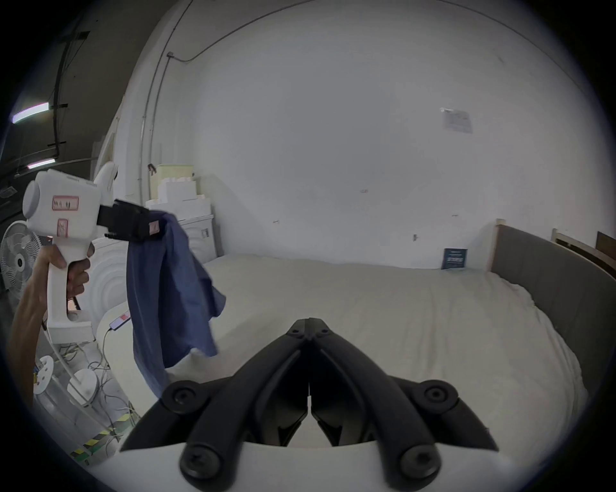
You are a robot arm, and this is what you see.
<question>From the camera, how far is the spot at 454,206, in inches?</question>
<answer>It's about 35.3 in away.</answer>
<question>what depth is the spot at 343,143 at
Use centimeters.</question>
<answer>The camera is 105.2 cm from the spot at 343,143.</answer>
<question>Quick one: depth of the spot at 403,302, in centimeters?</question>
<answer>Depth: 66.1 cm.</answer>
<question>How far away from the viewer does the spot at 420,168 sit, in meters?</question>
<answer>The camera is 0.921 m from the spot at 420,168.</answer>
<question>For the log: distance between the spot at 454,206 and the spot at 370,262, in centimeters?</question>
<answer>I'd say 68.7 cm.</answer>
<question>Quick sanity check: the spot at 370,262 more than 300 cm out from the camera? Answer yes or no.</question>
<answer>no</answer>
